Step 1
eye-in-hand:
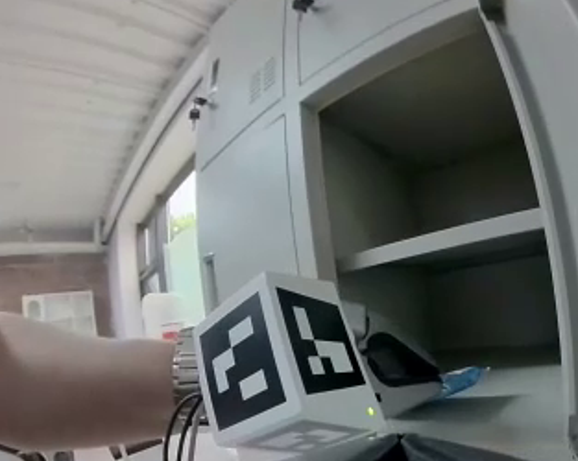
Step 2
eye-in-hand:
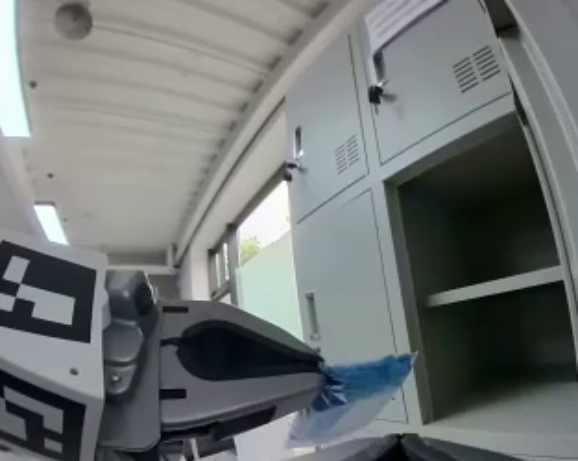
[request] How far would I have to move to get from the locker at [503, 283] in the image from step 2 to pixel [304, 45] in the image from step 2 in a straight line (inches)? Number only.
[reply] 73.4
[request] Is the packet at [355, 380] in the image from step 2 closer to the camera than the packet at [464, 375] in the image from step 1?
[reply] yes
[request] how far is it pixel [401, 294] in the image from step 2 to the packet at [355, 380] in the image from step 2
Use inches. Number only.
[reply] 10.4
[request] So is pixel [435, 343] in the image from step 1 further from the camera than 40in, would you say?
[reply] no
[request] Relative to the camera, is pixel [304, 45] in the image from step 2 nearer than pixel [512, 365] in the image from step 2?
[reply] no
